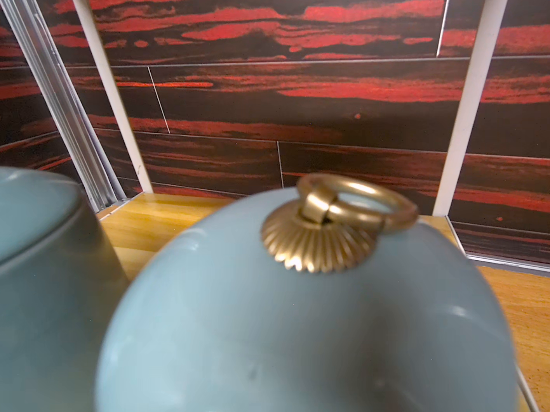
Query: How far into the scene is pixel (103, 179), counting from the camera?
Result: 647 mm, roughly.
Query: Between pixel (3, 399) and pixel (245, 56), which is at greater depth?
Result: It's pixel (245, 56).
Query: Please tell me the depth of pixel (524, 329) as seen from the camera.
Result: Its depth is about 272 mm.
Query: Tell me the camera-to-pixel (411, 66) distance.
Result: Roughly 317 mm.
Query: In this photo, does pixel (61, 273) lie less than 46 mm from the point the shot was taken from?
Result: no
